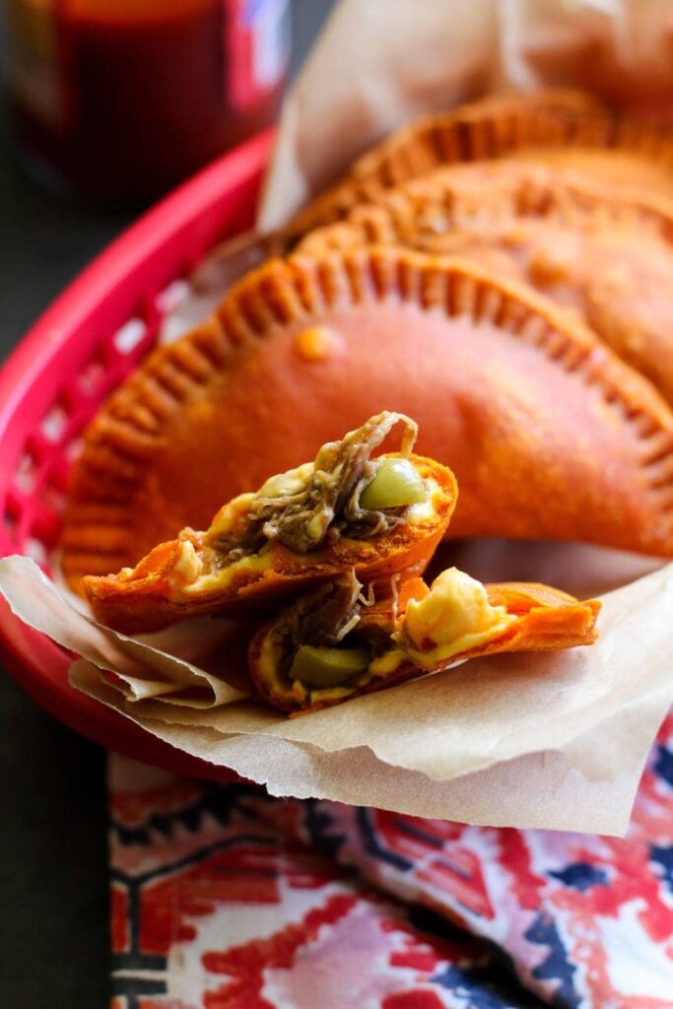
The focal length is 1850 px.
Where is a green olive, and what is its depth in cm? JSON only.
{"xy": [327, 665], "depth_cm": 37.6}
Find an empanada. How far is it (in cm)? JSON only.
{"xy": [293, 534], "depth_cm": 35.6}
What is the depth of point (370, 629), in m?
0.375
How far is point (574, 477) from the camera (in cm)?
43.2
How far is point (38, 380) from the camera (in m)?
0.468
